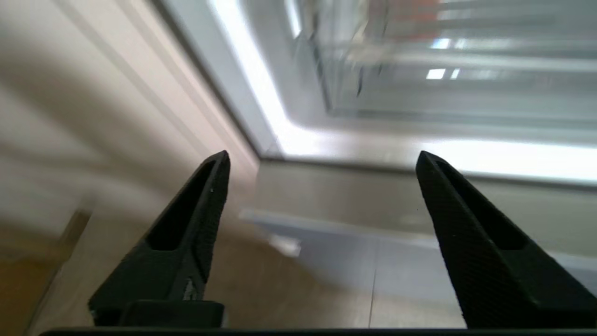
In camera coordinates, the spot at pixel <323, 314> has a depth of 96 centimeters.
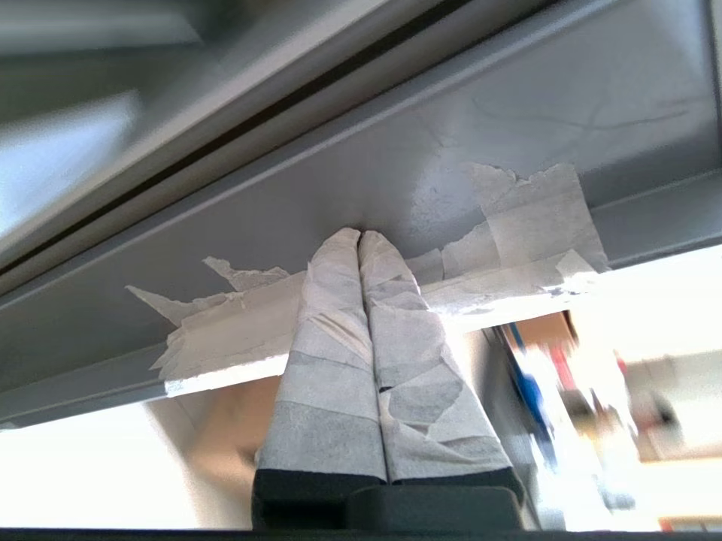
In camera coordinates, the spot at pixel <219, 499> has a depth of 133 centimeters.
